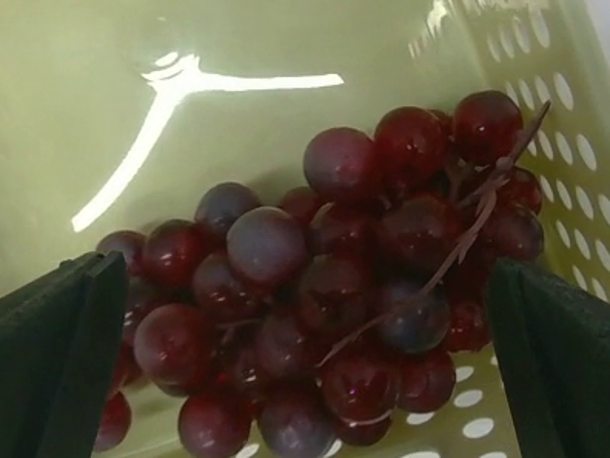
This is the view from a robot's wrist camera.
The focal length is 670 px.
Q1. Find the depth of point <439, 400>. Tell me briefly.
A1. It's 7.1 inches away.

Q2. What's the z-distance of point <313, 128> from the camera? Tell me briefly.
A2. 8.8 inches, roughly.

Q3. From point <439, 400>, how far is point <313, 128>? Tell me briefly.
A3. About 3.8 inches.

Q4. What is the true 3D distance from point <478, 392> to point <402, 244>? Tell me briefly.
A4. About 2.4 inches, straight-line.

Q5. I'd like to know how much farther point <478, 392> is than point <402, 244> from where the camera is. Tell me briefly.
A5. The gap is 1.3 inches.

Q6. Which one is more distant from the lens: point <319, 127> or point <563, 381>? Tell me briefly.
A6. Point <319, 127> lies farther out.

